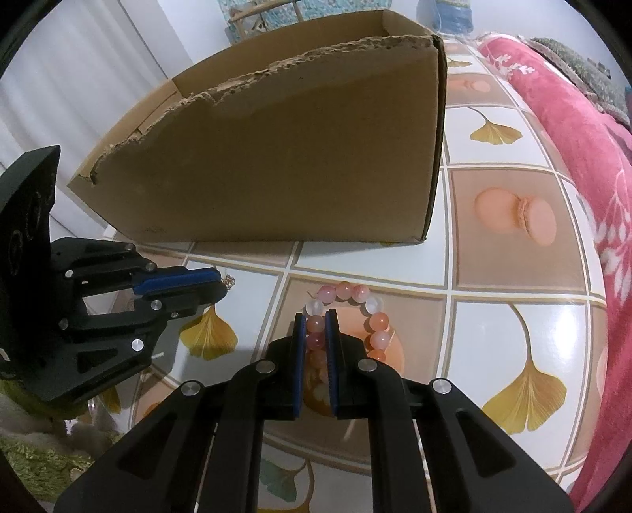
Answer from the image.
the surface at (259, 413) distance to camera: 6.1 centimetres
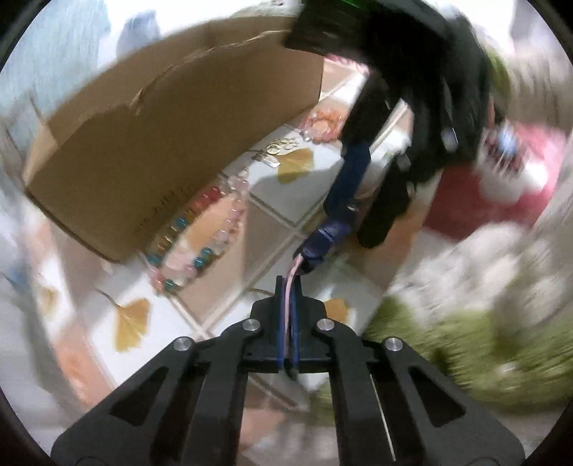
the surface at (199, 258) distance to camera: 13.7 centimetres
